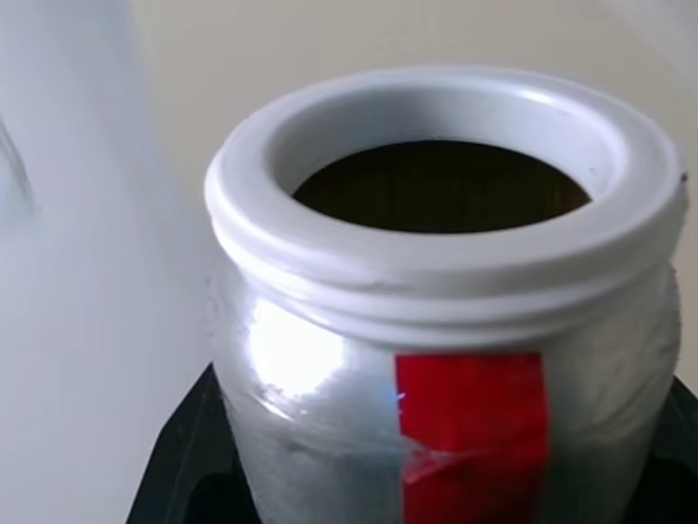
<question>Which one's further back, the spot at pixel (644, 306) or the spot at pixel (516, 215)?</question>
<answer>spot at pixel (516, 215)</answer>
<question>For this image, determine the depth of the spot at pixel (496, 317). Measure in meters. Leave out the unit.</question>
<answer>0.060</answer>
<question>Say which is more distant from the camera: the spot at pixel (468, 443) or the spot at pixel (486, 200).</question>
<answer>spot at pixel (486, 200)</answer>
<question>Based on this photo, what's the distance between the spot at pixel (496, 317) and the spot at pixel (486, 200) in meters? Leave out the unit.</question>
<answer>0.037</answer>
